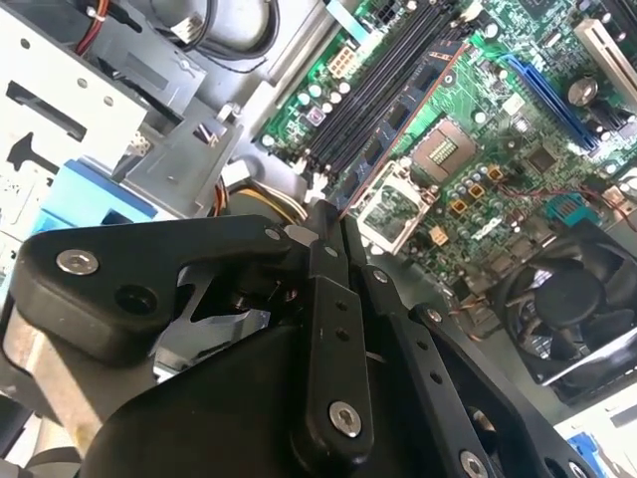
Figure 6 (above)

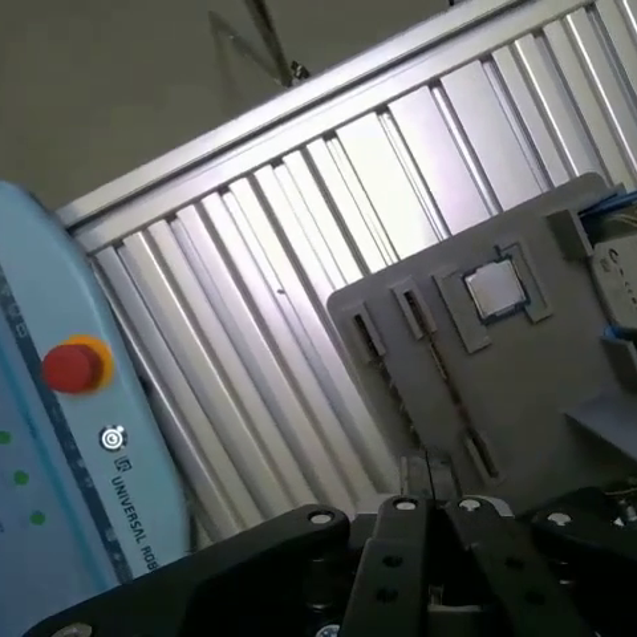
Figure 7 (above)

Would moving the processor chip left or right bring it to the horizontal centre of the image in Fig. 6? left
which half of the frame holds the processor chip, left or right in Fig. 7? right
